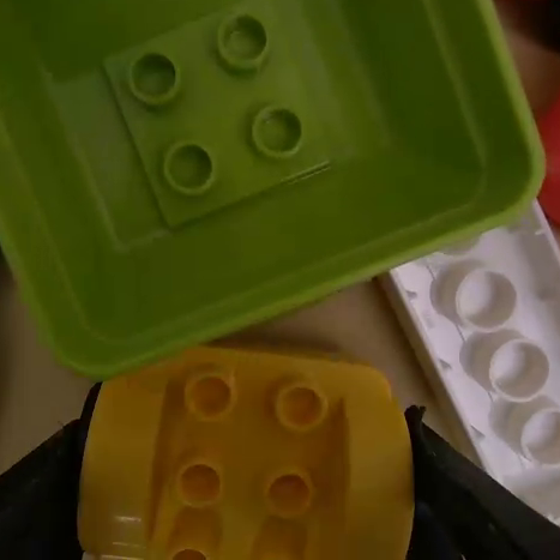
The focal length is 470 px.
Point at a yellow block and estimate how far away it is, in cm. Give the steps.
Location: (227, 455)
Edge pixels: (85, 453), (410, 453)
Apparent size = 410 − 85 = 325 px
Real size ≈ 5.3 cm
Distance from the camera = focal length × real size ÷ apparent size = 470 × 5.3 ÷ 325 = 7.7 cm
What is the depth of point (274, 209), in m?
0.076
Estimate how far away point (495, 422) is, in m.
0.095
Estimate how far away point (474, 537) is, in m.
0.063
